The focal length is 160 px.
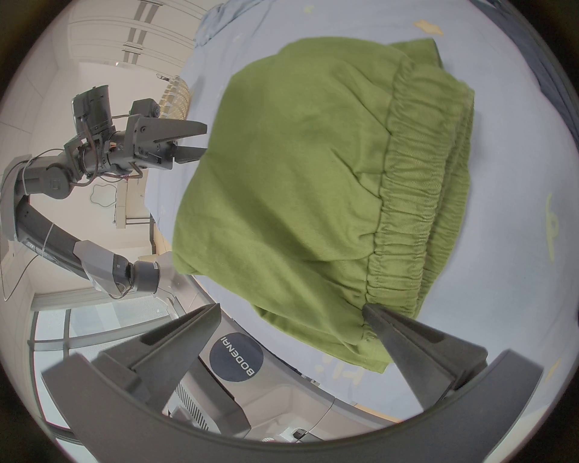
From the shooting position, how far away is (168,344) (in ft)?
0.136

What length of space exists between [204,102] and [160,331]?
0.503 m

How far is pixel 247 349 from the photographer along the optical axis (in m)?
0.198

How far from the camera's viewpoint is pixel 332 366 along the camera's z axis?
13.3 centimetres

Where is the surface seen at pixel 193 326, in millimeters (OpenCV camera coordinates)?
(-45, 45, 59)

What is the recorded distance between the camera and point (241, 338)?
211mm

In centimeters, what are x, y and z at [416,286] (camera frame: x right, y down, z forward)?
(8.2, 3.5, 8.0)

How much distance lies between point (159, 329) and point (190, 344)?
0.016 metres

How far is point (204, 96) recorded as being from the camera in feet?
1.033

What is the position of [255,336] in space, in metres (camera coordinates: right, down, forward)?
(-0.051, 0.160, 0.209)

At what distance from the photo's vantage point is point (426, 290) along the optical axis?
0.269 ft

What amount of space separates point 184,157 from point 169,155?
23mm

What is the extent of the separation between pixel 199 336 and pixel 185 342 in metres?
0.012

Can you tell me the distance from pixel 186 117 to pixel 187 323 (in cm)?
53.9

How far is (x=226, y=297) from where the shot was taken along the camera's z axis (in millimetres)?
250

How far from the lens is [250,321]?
8.41 inches

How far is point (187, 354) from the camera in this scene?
0.051m
